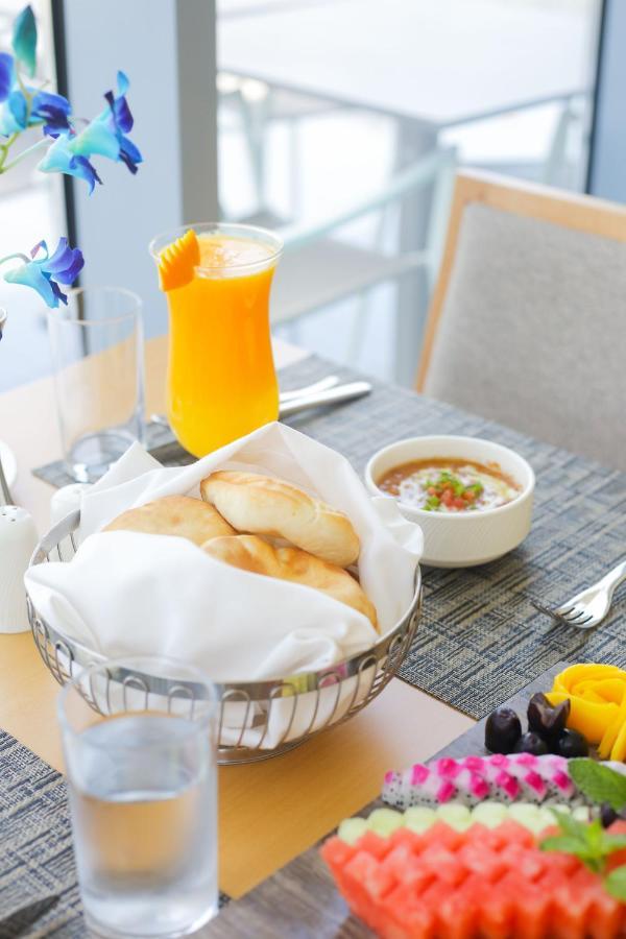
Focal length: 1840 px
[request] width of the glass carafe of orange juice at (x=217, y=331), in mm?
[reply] roughly 73 mm
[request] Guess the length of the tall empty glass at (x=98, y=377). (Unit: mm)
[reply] roughly 148 mm
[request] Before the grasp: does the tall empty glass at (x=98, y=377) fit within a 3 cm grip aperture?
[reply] nope
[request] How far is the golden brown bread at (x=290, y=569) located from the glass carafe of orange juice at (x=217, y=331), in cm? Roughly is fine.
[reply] roughly 34 cm
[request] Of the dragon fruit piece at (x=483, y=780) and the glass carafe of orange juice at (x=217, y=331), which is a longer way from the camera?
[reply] the glass carafe of orange juice
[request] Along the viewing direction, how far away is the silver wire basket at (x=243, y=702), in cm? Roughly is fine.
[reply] roughly 101 cm
